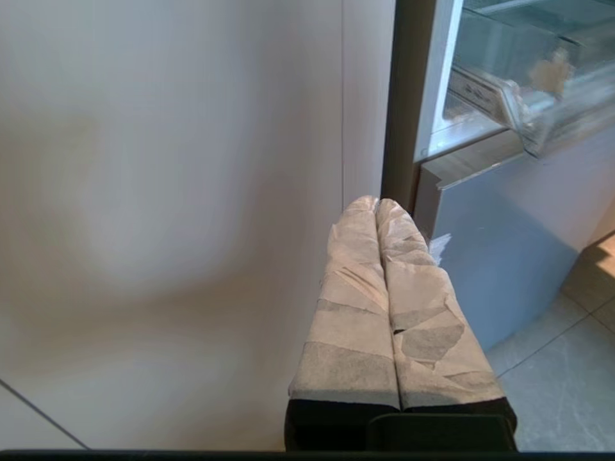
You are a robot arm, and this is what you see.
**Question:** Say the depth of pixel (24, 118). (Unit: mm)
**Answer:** 339 mm

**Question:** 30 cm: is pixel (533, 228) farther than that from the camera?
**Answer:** yes

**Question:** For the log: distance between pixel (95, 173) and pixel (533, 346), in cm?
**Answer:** 127.7 cm

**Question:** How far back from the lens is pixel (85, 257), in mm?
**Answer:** 440 mm

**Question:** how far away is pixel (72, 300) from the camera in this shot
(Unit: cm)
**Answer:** 46.4 cm

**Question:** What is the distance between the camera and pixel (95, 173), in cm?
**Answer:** 39.2 cm

